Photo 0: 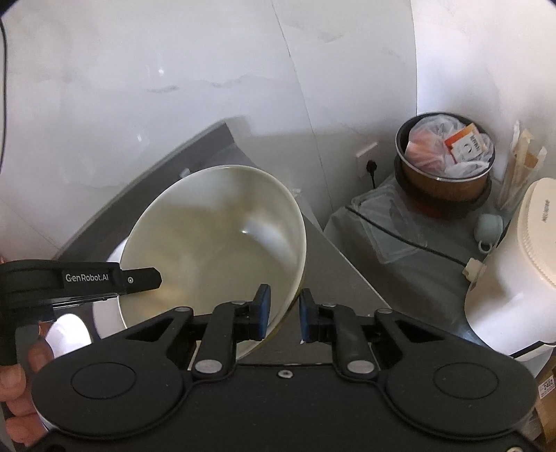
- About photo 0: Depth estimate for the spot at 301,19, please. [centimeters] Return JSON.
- {"estimate_cm": 36.9}
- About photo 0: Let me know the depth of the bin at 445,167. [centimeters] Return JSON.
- {"estimate_cm": 44.8}
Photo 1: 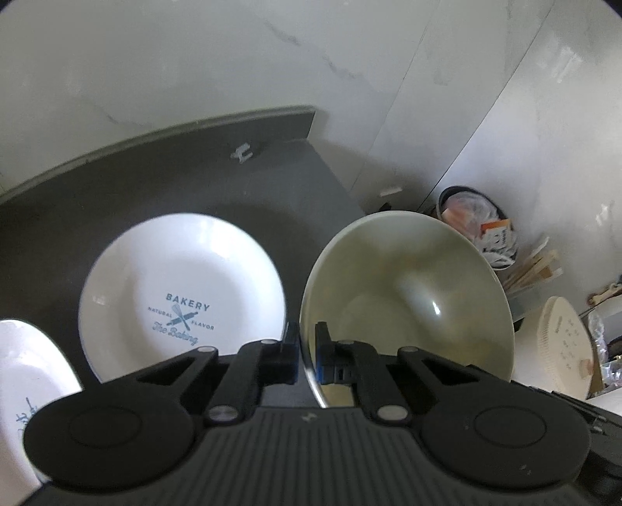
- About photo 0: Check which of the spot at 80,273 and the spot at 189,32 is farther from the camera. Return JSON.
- {"estimate": "spot at 189,32"}
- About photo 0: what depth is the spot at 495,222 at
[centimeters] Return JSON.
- {"estimate_cm": 41.8}
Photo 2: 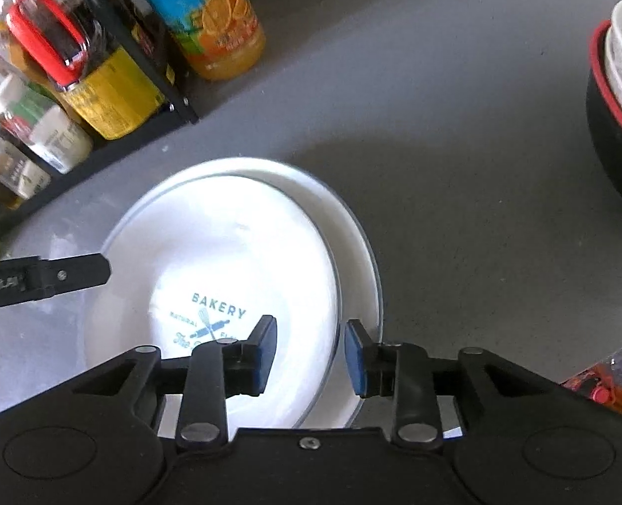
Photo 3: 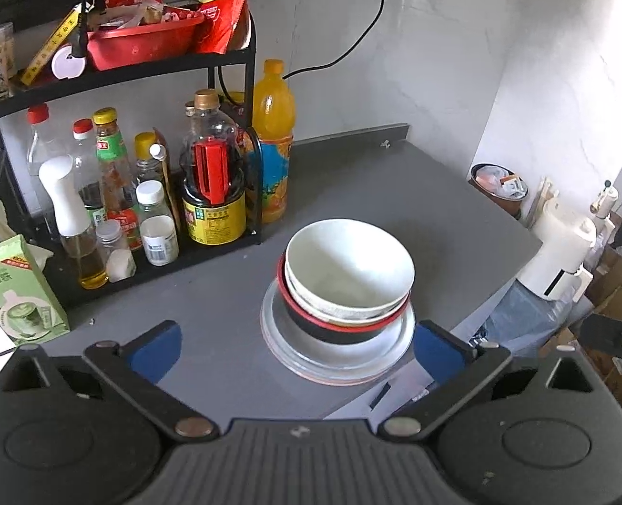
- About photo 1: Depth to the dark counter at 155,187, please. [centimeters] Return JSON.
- {"estimate_cm": 30.5}
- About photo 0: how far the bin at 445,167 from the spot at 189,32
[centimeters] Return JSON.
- {"estimate_cm": 53.6}
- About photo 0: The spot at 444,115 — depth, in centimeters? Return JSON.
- {"estimate_cm": 49.4}
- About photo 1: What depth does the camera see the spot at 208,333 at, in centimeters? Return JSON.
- {"estimate_cm": 23.3}
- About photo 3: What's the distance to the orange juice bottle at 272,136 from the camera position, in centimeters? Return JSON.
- {"estimate_cm": 54.2}
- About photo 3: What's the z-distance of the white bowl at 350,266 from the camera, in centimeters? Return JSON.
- {"estimate_cm": 49.6}
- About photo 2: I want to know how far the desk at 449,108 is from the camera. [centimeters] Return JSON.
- {"estimate_cm": 26.9}
